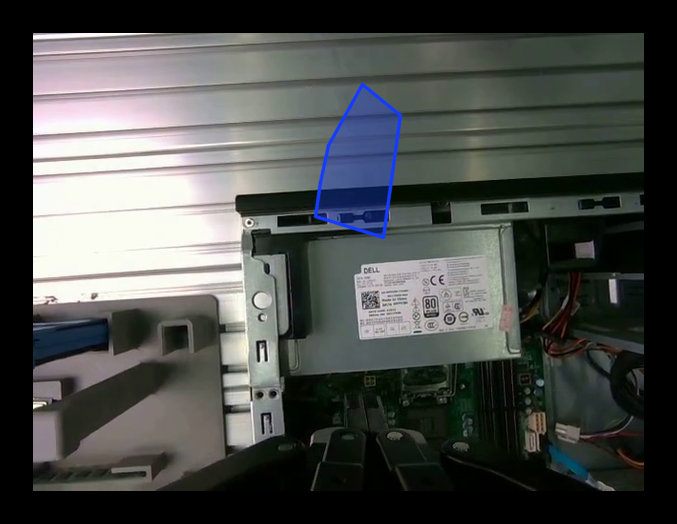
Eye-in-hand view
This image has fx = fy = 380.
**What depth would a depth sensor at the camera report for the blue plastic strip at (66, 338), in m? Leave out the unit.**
0.275

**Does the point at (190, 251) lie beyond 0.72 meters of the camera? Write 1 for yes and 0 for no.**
0

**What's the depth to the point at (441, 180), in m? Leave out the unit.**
0.376

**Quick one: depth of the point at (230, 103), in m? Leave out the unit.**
0.371

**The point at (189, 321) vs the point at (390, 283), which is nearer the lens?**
point at (390, 283)

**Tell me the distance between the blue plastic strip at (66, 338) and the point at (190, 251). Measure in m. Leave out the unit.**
0.128

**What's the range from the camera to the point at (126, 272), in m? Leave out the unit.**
0.366

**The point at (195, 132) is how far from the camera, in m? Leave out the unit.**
0.370

